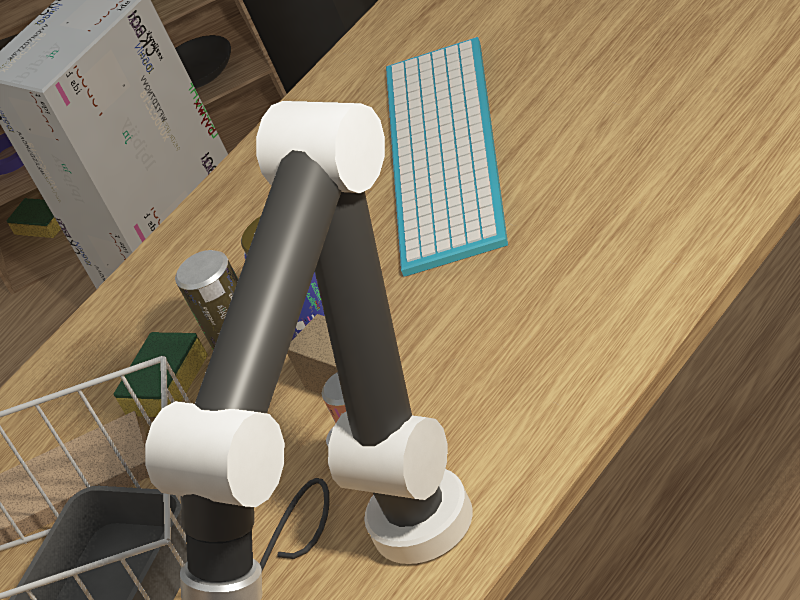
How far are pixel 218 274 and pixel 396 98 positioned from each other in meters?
0.452

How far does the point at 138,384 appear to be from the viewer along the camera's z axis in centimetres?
249.9

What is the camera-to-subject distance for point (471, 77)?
2.768 metres

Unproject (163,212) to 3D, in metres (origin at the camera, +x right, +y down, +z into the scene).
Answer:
(-0.419, -0.155, 3.793)

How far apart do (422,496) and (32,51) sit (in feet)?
5.760

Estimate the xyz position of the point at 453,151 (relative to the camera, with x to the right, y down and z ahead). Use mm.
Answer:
(66, -185, 2662)

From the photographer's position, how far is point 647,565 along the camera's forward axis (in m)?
3.211

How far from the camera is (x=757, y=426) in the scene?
3344 mm

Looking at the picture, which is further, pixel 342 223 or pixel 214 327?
pixel 214 327

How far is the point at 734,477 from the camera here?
10.766 ft

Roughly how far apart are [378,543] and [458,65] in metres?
0.831

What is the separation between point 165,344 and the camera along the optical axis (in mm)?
2538

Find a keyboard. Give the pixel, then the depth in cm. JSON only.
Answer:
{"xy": [444, 158], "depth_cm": 265.8}

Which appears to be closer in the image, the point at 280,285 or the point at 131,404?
the point at 280,285

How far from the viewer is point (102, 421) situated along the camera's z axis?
8.312 ft

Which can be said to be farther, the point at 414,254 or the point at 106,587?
the point at 414,254

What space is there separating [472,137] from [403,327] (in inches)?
12.55

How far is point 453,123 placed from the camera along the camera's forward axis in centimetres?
271.1
